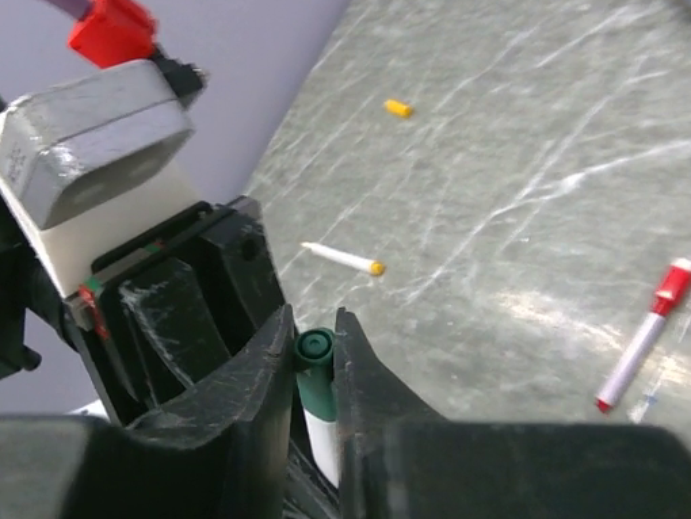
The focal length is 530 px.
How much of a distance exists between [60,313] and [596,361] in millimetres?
328

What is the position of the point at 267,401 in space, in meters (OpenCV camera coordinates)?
(-0.013, 0.024, 0.090)

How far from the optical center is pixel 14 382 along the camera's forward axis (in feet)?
1.972

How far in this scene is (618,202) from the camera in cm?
39.8

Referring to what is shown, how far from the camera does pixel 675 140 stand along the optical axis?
0.391 m

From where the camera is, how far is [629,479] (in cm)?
3.2

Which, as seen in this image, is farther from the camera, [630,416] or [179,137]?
[630,416]

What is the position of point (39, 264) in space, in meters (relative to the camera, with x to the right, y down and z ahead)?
(-0.128, 0.002, 0.219)

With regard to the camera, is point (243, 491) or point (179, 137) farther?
point (179, 137)

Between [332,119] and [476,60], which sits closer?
[476,60]

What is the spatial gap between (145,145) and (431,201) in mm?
387

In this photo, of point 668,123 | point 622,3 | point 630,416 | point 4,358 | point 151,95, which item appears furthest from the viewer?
point 622,3

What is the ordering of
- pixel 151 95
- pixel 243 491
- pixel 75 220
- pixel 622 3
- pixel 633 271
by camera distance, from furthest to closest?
pixel 622 3
pixel 633 271
pixel 75 220
pixel 151 95
pixel 243 491

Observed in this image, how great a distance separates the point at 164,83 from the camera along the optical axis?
5.66 inches

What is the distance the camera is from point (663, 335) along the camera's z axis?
347mm

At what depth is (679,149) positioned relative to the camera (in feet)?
1.269

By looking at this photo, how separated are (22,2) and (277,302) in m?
0.492

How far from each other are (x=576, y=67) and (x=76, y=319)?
0.454 meters

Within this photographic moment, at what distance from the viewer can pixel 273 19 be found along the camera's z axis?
675 mm

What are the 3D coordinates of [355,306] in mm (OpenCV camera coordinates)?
(9, 45, 502)

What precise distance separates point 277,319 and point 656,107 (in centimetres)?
39.5

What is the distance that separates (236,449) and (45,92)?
0.105 meters

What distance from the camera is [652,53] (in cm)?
42.8
